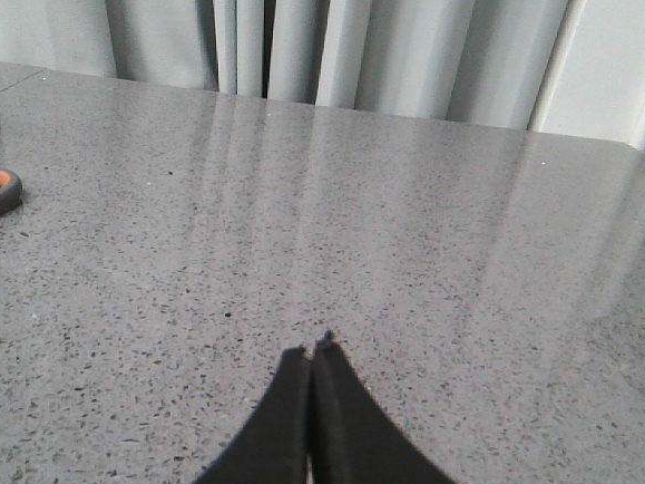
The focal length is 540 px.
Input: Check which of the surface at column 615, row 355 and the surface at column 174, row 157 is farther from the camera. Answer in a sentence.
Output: The surface at column 174, row 157 is farther.
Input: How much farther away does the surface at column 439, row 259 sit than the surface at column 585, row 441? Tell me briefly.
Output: About 11.8 centimetres further away.
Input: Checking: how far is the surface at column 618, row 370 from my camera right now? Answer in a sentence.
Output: It's 26.8 centimetres away.
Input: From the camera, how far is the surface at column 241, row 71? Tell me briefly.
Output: About 64.2 centimetres from the camera.
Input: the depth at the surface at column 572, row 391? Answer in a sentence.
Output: The surface at column 572, row 391 sits about 24.8 centimetres away.
